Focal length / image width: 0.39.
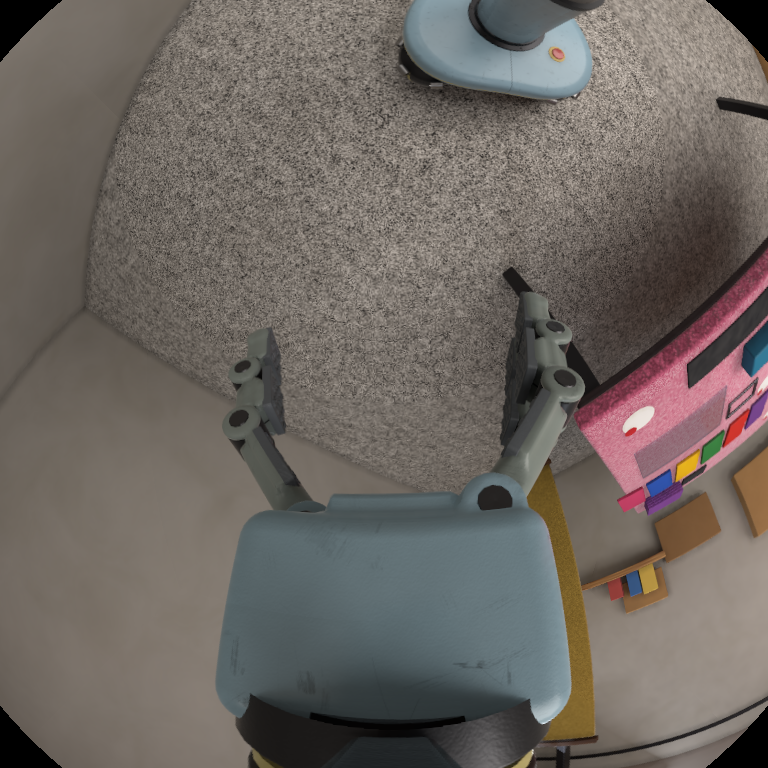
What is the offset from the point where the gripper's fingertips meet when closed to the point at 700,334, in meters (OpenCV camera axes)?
(0.606, -0.071, 0.202)

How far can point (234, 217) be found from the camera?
2.952 ft

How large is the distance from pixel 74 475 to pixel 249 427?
1.470 meters

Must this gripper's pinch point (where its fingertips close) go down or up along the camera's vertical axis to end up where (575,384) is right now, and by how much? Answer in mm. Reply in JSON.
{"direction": "down", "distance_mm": 25}

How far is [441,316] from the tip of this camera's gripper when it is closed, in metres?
1.110

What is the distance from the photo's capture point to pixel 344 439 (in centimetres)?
179.4

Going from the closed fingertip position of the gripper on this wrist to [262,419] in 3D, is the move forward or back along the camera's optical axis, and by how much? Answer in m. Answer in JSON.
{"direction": "back", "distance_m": 0.038}

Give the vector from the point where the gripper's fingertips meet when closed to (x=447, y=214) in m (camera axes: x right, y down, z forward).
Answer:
(0.213, -0.557, 0.766)

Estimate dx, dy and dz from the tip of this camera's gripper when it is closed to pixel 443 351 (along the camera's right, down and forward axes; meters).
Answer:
(0.261, -0.121, 1.180)

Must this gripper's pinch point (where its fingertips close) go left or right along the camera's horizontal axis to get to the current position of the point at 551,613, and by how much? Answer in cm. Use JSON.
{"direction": "right", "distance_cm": 2.5}

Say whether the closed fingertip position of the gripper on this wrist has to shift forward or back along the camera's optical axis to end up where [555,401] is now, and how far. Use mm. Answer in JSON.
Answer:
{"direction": "back", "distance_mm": 67}

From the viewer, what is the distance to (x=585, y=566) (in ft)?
5.011

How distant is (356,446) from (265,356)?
176.9cm

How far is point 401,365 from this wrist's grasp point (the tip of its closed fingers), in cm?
124.6

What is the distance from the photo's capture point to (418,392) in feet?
4.938

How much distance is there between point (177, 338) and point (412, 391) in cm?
124.2

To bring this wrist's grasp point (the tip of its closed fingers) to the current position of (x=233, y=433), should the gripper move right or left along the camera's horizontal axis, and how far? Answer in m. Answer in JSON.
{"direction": "left", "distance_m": 0.055}

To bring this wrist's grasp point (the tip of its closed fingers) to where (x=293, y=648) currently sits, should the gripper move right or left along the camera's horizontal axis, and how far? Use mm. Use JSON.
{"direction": "left", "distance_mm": 20}

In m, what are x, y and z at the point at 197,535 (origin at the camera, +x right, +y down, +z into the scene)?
(-0.830, 0.674, 1.047)

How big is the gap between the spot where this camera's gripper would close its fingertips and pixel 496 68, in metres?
0.807
